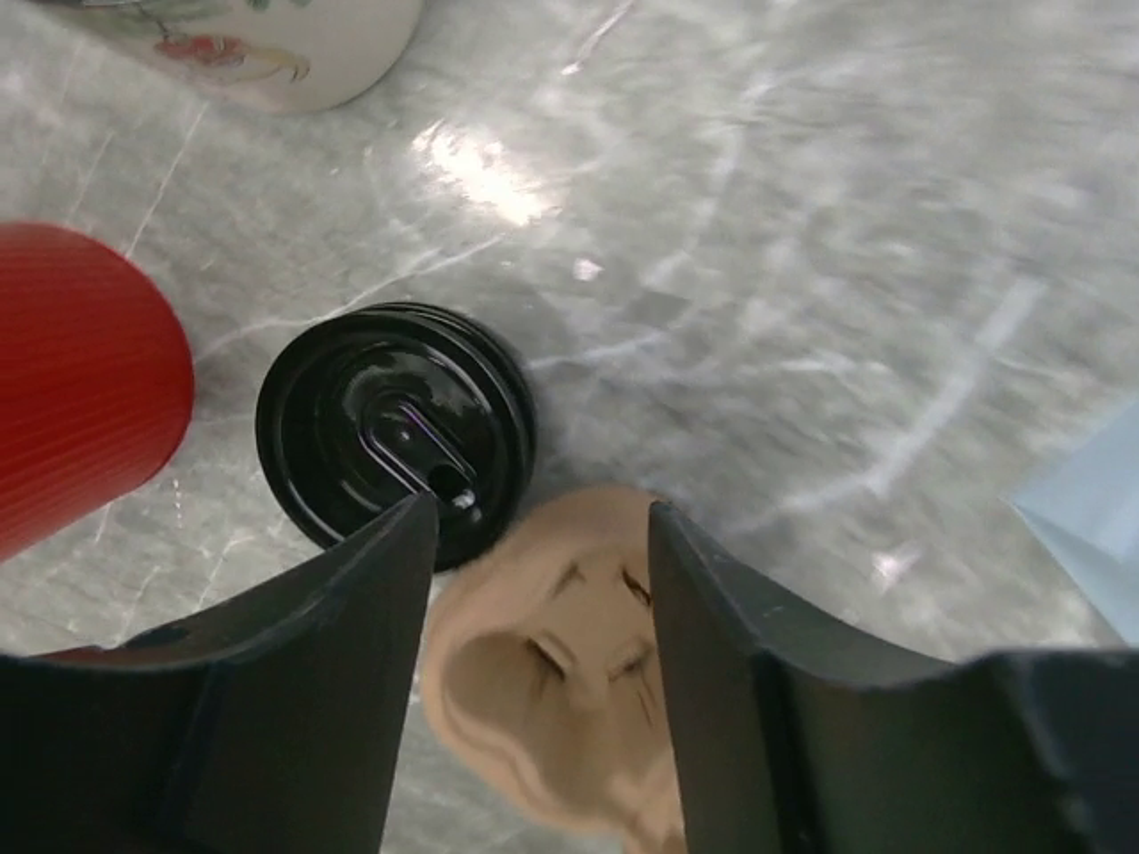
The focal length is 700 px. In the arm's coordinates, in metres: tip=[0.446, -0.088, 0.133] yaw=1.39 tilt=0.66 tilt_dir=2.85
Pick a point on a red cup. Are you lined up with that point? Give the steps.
Red cup: pixel (96, 365)
Going straight down, the gripper lands at: (529, 425)
Gap right in the image ≈ -0.130 m
Gap up in the image ≈ 0.022 m
Image right, in the arm's axes = (cos(yaw), sin(yaw)) = (cos(1.39), sin(1.39)) = (0.180, 0.984)
Image up, in the arm's axes = (-sin(yaw), cos(yaw)) = (-0.984, 0.180)
Move = gap right × image right + gap up × image up = -0.130 × (0.180, 0.984) + 0.022 × (-0.984, 0.180) = (-0.045, -0.124) m
New position = tip + move = (0.446, -0.088) + (-0.045, -0.124) = (0.401, -0.212) m
Distance to move = √((-0.045)² + (-0.124)²) = 0.132 m
Lined up (within 0.02 m)? 0.132 ≥ 0.02, so no
